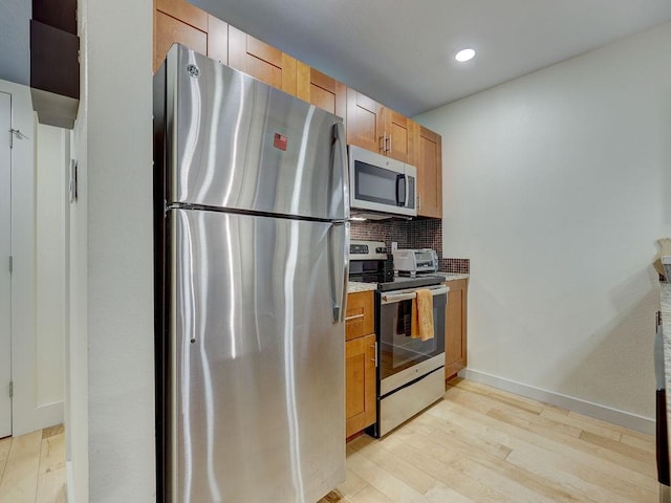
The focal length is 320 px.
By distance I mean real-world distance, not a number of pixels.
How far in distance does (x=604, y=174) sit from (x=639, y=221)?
369 millimetres

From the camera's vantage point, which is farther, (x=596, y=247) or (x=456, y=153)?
(x=456, y=153)

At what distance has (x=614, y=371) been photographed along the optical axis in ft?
6.82

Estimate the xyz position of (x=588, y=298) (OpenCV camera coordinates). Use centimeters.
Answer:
(175, 32, 219)

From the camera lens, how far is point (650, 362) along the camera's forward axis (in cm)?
195

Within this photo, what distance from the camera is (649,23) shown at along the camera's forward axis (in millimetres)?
1909

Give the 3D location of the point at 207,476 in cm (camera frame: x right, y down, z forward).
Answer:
(-42, 73, 103)

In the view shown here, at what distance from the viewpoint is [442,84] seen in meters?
2.58

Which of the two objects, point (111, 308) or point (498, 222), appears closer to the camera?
point (111, 308)

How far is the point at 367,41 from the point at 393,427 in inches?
96.6

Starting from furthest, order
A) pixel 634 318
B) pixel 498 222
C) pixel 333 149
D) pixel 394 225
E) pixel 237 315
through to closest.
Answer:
pixel 394 225
pixel 498 222
pixel 634 318
pixel 333 149
pixel 237 315

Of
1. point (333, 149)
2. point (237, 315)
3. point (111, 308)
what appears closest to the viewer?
point (111, 308)

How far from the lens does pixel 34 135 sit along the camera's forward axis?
84.8 inches

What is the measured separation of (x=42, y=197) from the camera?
2.18 m

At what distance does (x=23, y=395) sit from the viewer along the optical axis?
2.09 metres

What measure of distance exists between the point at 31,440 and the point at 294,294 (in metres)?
2.17

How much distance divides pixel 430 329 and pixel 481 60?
75.7 inches

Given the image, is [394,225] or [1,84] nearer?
[1,84]

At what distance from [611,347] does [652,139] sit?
1339 mm

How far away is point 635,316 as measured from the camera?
6.57ft

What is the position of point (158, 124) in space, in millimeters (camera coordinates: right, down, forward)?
(-621, -448, 1114)

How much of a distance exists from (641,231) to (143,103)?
2.70 metres

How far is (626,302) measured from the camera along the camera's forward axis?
204 centimetres
